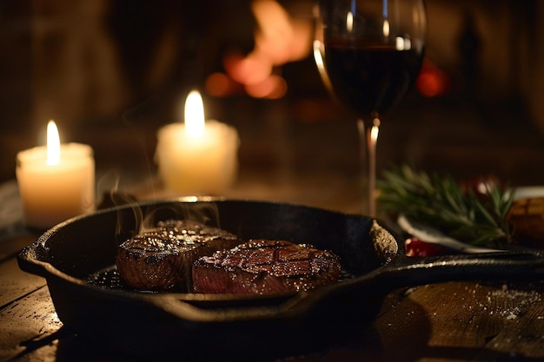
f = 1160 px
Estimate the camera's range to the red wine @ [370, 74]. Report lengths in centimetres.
~96.3 cm
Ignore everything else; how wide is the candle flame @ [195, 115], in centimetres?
~2.0 cm
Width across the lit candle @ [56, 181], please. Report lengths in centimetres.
~7.6 cm
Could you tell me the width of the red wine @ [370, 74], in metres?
~0.075 m
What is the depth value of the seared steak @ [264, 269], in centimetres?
~80.7 cm
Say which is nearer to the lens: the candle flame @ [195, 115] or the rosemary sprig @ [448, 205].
the rosemary sprig
